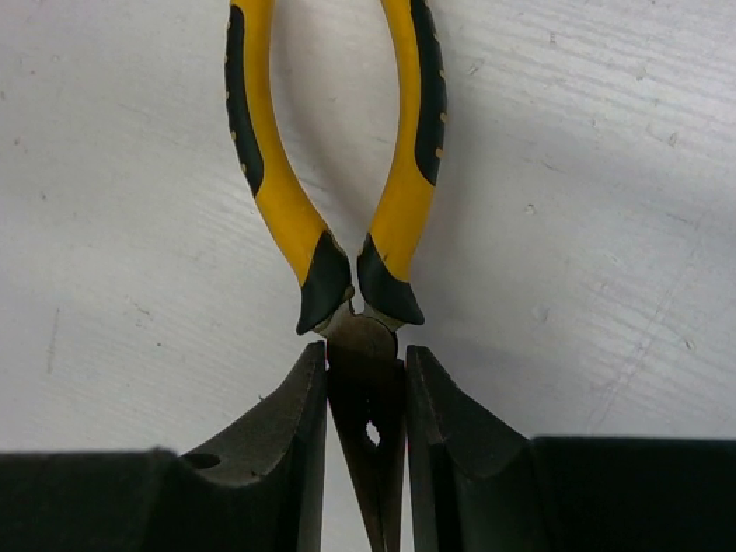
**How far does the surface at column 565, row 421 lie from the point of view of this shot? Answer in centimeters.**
16.9 cm.

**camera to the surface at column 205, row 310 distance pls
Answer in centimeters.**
19.1 cm.

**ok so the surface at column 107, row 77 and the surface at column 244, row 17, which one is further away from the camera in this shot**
The surface at column 107, row 77.

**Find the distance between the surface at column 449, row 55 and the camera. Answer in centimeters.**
15.1 cm.

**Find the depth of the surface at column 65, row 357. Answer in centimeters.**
21.3 cm.

